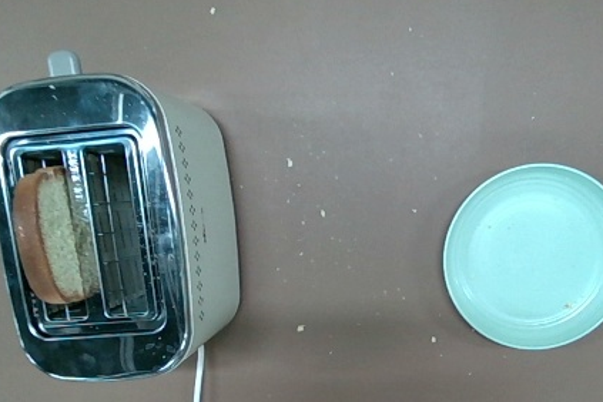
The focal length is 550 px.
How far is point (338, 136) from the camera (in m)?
0.594
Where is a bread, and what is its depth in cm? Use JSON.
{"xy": [50, 227], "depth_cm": 41.0}
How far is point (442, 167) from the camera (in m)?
0.594
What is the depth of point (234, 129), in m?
0.599
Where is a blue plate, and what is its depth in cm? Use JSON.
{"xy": [538, 247], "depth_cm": 59.7}
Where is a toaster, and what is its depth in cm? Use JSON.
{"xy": [141, 154], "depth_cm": 42.8}
